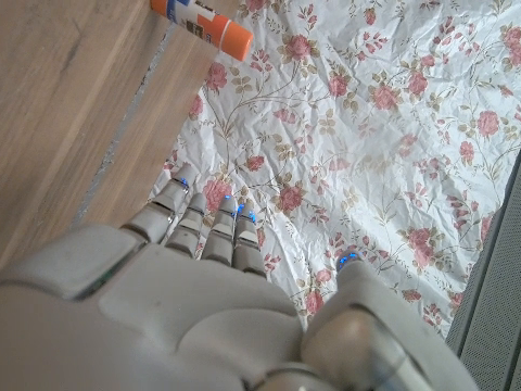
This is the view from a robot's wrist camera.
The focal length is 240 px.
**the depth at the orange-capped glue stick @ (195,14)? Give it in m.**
0.236 meters.

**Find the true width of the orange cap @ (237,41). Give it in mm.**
26 millimeters.

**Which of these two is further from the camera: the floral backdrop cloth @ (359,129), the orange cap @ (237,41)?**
The floral backdrop cloth.

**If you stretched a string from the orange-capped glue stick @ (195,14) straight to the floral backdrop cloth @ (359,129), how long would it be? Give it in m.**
0.497 meters.

